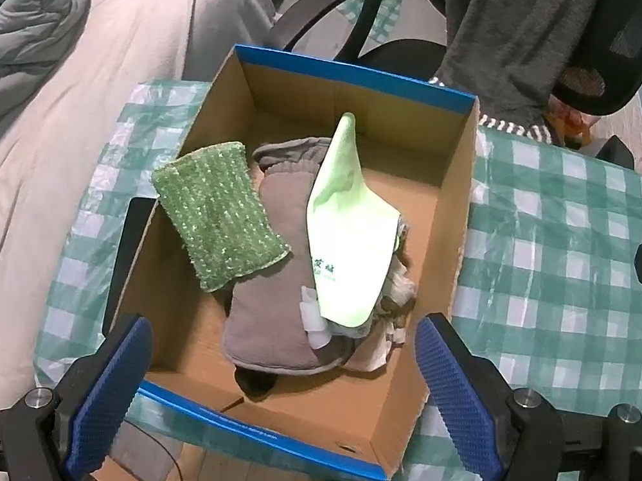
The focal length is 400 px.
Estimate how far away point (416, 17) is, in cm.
134.2
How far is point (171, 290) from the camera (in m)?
0.345
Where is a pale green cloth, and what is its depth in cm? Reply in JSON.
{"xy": [348, 233], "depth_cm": 32.5}
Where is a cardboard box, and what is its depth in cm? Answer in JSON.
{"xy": [461, 188], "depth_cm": 29.0}
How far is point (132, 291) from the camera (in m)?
0.285
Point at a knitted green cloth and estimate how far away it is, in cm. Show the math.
Pixel: (219, 223)
Endpoints: (191, 152), (248, 277)
Apparent size = sqrt((248 - 191)**2 + (277 - 152)**2) = 137 px
Actual size ~ 10.7 cm
Distance = focal length * actual size / apparent size = 400 * 10.7 / 137 = 31.2 cm
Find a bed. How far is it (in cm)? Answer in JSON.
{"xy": [130, 33], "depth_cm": 86.5}
